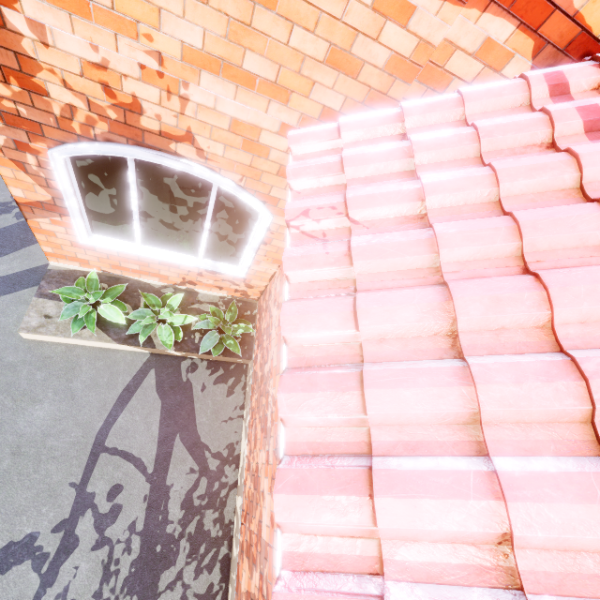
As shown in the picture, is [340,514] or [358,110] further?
[358,110]

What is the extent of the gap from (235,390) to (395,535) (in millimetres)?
3776

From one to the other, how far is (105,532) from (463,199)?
4.75 metres

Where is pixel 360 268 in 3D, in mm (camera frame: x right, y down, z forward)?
(328, -170, 1625)

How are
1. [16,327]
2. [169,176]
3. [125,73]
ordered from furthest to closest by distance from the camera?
[16,327]
[169,176]
[125,73]

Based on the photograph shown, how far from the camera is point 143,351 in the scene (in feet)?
14.0

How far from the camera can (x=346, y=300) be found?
155 cm

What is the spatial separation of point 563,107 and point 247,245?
3.00m

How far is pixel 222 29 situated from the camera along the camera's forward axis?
6.04 feet

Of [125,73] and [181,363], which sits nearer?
[125,73]

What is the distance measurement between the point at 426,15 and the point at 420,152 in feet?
2.54

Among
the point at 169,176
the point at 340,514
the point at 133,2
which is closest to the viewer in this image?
the point at 340,514

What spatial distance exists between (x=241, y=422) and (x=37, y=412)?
8.11ft

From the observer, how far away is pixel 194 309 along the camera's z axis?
4617mm

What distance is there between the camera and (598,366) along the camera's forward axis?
113 centimetres

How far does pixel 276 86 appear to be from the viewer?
212 cm

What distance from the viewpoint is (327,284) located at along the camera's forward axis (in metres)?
1.69

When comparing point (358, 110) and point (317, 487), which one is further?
point (358, 110)

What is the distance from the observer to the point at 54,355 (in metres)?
3.89

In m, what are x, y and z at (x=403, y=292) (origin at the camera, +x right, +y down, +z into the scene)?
(0.51, -0.03, 1.48)

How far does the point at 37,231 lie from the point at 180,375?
97.2 inches

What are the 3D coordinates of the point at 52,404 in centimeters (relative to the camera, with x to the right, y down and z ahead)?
(-303, 128, 367)

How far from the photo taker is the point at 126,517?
3.49 metres
